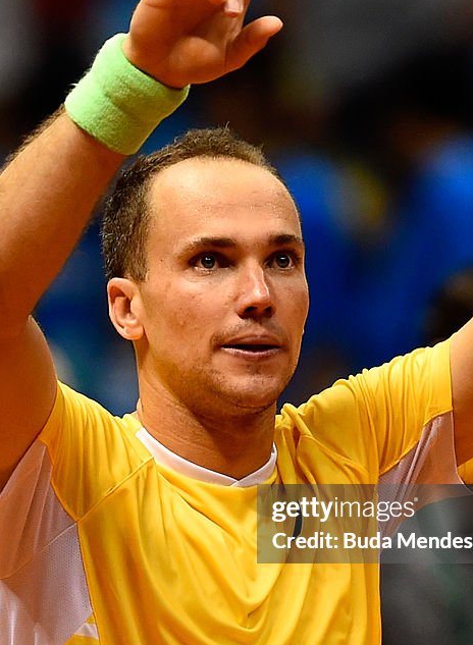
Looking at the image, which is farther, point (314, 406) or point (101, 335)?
point (101, 335)

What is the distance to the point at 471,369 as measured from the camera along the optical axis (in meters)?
5.89

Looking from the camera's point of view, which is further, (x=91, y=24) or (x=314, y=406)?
(x=91, y=24)

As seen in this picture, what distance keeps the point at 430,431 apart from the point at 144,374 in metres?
0.61

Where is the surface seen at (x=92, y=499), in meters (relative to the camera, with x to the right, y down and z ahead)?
(-0.24, 0.30, 5.23)

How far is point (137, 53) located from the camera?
15.4 ft

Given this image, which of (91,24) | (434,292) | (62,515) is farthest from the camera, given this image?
(91,24)

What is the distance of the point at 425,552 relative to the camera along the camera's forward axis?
25.3ft

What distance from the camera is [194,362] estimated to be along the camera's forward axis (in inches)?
215

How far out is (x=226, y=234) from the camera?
5479 mm

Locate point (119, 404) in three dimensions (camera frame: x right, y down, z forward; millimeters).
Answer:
(-396, 277, 10460)

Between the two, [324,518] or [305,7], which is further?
[305,7]

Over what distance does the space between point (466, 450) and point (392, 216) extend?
6039mm

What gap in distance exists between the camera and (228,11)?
4.40 metres

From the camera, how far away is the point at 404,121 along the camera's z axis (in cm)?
1258

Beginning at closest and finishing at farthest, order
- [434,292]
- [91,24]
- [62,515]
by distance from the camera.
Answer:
[62,515] → [434,292] → [91,24]

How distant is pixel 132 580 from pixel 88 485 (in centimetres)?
18

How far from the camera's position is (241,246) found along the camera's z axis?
5.48m

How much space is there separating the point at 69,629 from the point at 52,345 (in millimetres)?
5416

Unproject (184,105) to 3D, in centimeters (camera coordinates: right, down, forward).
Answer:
(-21, -88, 1243)

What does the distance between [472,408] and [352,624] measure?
64 centimetres

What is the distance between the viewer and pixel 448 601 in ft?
25.1

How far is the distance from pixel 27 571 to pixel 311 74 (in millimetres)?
7808
